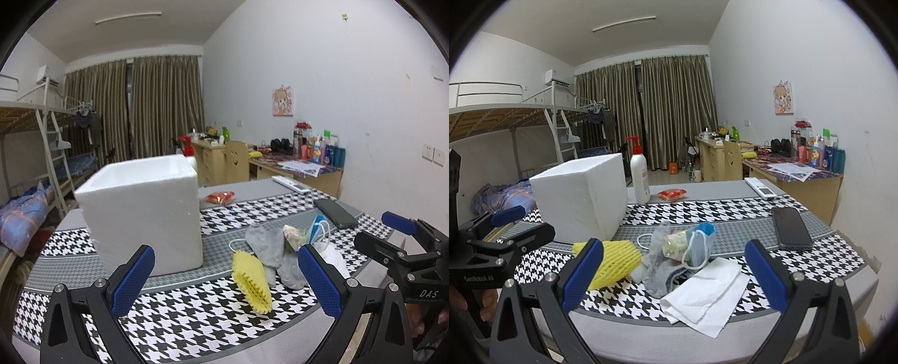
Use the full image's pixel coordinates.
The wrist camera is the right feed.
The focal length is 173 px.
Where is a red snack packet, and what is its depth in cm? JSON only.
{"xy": [672, 194], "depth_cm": 50.4}
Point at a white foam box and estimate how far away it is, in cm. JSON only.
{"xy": [581, 199], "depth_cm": 27.8}
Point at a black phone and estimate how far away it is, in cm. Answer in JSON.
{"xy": [791, 228], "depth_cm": 29.5}
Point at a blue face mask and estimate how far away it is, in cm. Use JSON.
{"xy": [700, 246], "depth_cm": 21.4}
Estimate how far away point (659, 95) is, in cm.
346.5
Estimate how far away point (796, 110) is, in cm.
103.6
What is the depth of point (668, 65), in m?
3.201
